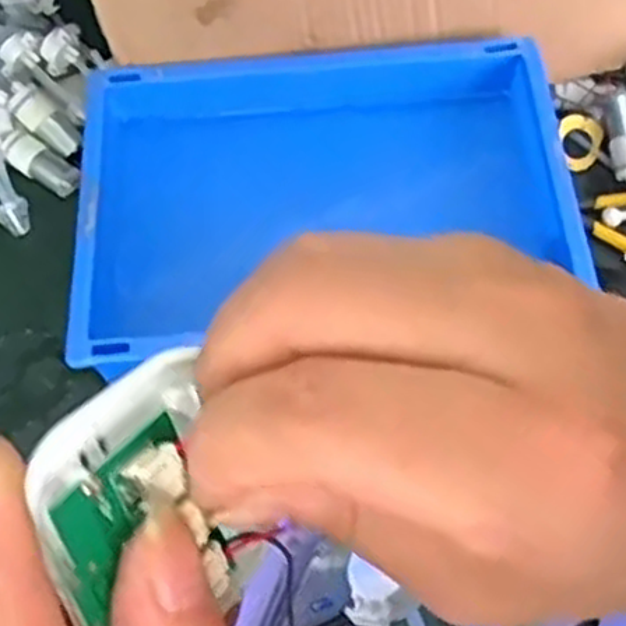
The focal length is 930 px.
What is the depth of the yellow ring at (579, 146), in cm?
67.7
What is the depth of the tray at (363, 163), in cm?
63.8
